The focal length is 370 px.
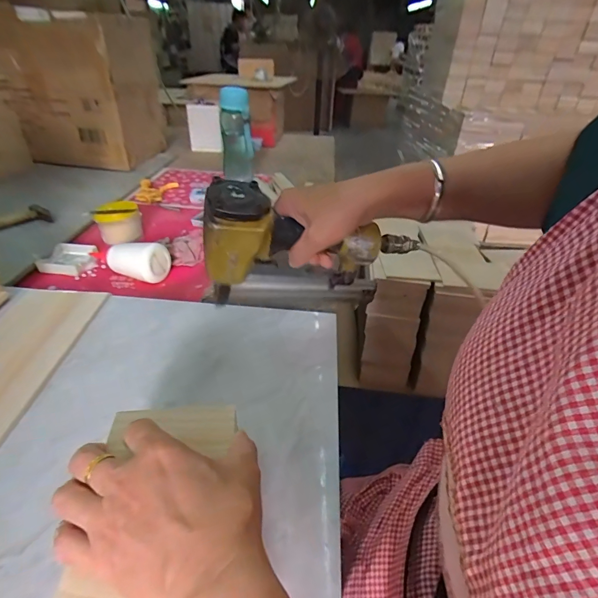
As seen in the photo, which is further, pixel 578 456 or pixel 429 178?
pixel 429 178

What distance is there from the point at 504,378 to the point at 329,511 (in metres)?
0.221

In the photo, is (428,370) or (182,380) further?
(428,370)

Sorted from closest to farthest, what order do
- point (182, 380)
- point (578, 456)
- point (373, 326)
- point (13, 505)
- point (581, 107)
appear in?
point (578, 456) → point (13, 505) → point (182, 380) → point (373, 326) → point (581, 107)

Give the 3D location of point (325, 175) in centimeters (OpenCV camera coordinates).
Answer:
(8.1, -38.5, 113.8)

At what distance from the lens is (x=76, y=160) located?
40.47 inches

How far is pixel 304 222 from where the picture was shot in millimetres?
369

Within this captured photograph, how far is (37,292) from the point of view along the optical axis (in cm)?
53.5

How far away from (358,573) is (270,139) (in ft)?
4.457

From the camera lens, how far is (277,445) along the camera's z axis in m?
0.368

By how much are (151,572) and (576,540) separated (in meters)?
0.199

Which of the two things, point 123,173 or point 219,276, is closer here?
point 219,276

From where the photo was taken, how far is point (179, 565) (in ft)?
0.625

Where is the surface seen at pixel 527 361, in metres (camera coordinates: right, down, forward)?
(0.100, 0.027, 0.160)

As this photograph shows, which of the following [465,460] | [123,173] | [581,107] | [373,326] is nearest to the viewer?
[465,460]

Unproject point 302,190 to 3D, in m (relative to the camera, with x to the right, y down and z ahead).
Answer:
(0.004, -0.116, 0.388)

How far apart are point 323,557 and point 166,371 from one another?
0.256m

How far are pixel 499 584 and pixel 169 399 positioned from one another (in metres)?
0.346

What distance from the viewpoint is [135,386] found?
0.411m

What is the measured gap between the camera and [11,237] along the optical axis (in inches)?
26.42

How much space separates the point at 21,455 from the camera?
1.114 feet

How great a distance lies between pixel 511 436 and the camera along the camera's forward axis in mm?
152

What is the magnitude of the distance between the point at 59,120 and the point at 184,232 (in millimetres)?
539
